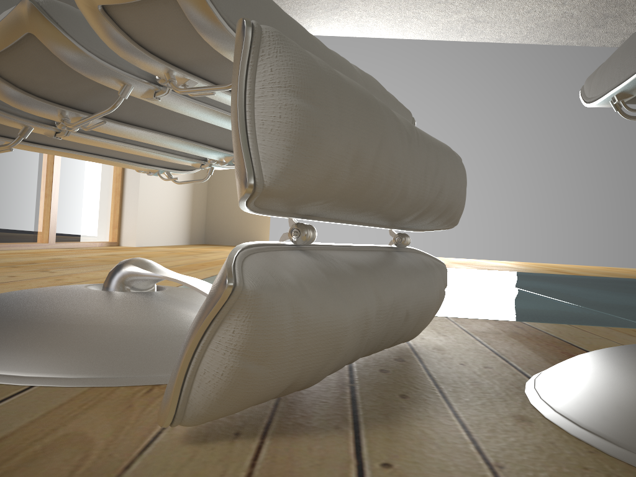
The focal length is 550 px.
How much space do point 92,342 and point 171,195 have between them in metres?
4.54

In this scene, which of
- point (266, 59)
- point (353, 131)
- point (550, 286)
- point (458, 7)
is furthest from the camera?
point (458, 7)

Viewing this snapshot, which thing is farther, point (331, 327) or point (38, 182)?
point (38, 182)

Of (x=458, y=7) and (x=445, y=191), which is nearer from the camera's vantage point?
(x=445, y=191)

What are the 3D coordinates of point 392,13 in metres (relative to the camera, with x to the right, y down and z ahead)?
(0.76, -2.11, 5.56)

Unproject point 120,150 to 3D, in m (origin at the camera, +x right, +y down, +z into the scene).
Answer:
(-0.28, -0.10, 0.78)

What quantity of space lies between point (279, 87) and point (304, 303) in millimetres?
163

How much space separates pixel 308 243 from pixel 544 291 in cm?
174

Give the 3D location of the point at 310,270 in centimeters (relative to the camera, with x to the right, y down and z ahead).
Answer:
(-1, 4, 47)

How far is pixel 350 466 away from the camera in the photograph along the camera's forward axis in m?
0.37

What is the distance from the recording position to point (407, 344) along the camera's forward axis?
83cm

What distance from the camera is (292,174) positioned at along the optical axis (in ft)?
1.24

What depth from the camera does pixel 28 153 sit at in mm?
2945

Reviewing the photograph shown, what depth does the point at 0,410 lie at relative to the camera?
1.46 feet

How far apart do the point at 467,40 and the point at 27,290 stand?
244 inches

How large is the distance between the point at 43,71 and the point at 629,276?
4.19m

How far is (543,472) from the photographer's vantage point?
0.38 metres

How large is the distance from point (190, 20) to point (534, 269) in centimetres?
402

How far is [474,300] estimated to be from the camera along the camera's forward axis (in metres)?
1.53

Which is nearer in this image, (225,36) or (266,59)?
(266,59)

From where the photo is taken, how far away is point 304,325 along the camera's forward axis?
1.39ft

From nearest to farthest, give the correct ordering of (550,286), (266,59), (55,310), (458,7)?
(266,59), (55,310), (550,286), (458,7)

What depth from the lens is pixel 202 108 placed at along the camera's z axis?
663mm
